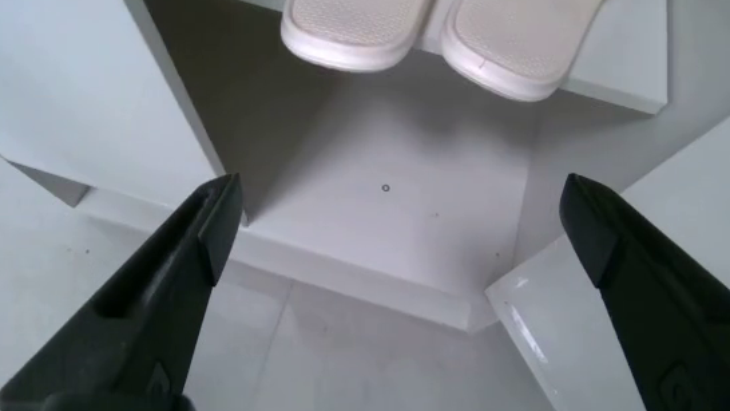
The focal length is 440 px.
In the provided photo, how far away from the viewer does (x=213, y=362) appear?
53.8 centimetres

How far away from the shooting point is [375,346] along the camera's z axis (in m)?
0.537

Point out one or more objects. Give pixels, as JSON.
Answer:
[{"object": "white slippers", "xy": [511, 30]}]

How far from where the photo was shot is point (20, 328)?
56.0 centimetres

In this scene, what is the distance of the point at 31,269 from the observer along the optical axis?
593mm

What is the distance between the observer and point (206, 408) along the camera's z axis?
0.520 metres
